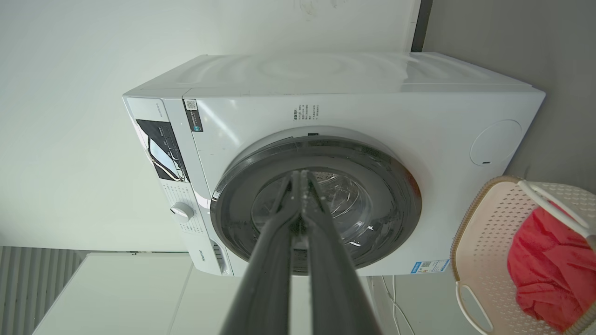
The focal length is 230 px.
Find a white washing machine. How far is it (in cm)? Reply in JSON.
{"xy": [404, 124], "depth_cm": 46.8}
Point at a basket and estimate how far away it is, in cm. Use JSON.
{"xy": [510, 197], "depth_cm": 46.1}
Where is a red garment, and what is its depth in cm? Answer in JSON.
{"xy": [545, 290], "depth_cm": 41.1}
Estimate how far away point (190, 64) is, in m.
0.737
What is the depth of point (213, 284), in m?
1.376
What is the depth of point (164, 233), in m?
1.588
